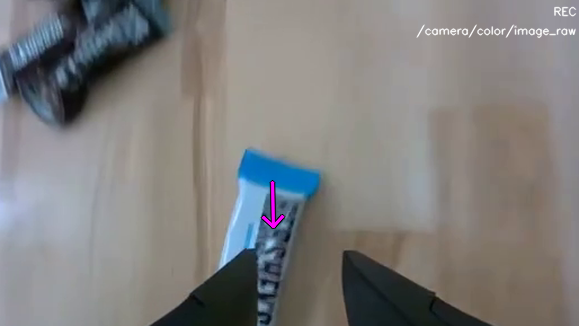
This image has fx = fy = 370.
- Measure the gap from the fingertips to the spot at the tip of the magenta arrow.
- 4.1 centimetres
